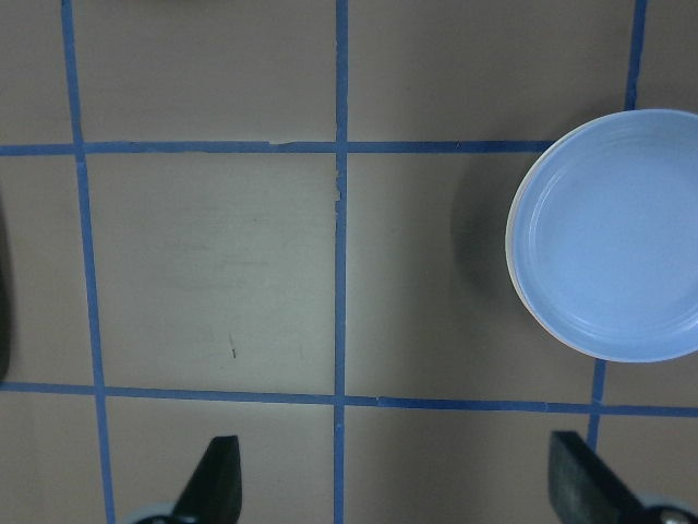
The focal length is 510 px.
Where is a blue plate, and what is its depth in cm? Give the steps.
Pixel: (602, 228)
Edge pixels: (602, 117), (602, 357)
Span in pixels = 357 - 117 = 240 px
Real span ~ 19.6 cm
Depth = focal length * real span / span in pixels = 510 * 19.6 / 240 = 41.6 cm
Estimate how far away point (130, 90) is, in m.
0.449
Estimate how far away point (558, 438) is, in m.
0.140
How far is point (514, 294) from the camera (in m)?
0.460
